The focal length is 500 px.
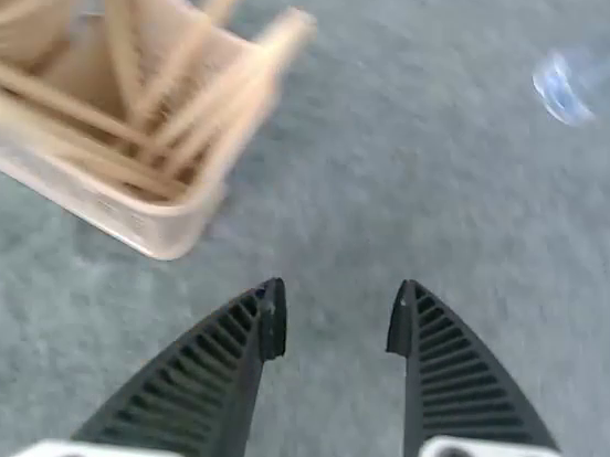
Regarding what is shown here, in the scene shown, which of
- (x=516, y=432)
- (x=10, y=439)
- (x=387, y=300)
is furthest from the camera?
(x=387, y=300)

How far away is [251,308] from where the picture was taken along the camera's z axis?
0.126 metres

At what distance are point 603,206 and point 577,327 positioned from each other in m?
0.109

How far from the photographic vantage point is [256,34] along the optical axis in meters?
0.368

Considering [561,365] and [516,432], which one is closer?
[516,432]

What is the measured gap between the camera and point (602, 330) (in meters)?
0.390

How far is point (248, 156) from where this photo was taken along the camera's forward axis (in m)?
0.346

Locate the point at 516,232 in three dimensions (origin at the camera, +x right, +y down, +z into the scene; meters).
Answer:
(0.167, 0.003, 0.388)

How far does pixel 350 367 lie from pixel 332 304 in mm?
43

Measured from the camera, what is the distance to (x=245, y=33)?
36.6 cm

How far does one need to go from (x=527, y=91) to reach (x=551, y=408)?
0.849 ft

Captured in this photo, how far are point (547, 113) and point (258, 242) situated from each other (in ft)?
0.911

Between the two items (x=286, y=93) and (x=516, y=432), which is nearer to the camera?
(x=516, y=432)

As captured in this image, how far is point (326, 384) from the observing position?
12.93 inches

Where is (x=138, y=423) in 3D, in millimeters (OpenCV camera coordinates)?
(-27, 32, 84)

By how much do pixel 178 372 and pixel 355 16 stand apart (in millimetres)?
361

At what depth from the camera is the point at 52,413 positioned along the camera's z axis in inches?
11.32

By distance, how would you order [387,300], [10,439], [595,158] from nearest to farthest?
1. [10,439]
2. [387,300]
3. [595,158]

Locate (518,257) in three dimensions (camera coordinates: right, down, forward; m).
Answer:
(0.167, 0.023, 0.384)

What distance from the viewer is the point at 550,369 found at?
1.220 ft

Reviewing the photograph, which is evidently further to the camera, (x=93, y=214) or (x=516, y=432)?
(x=93, y=214)

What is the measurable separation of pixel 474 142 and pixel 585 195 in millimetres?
110

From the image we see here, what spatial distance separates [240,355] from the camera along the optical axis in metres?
0.106
